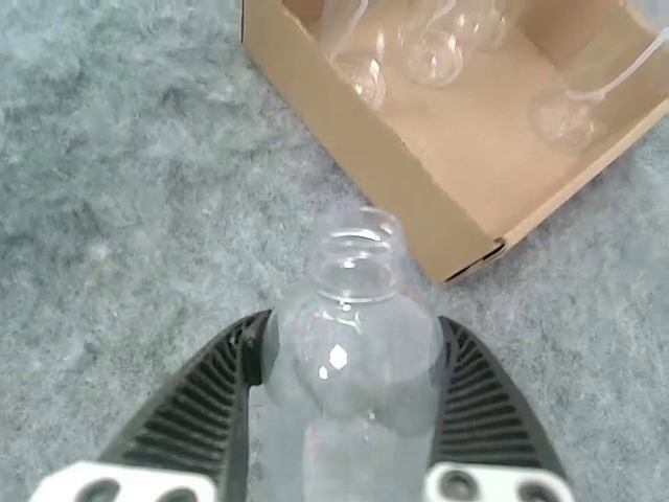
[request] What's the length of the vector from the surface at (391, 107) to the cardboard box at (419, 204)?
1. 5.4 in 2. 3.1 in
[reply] 2. 3.1 in
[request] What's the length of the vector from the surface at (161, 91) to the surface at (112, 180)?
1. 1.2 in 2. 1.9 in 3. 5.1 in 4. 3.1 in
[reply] 2. 1.9 in
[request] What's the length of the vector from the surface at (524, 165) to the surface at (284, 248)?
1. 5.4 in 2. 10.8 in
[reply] 1. 5.4 in
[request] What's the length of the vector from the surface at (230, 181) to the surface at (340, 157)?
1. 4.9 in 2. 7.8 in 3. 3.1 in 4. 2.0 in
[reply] 4. 2.0 in
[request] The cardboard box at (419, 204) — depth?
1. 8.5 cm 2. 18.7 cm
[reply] 2. 18.7 cm
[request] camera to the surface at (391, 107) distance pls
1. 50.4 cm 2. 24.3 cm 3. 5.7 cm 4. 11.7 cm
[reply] 2. 24.3 cm
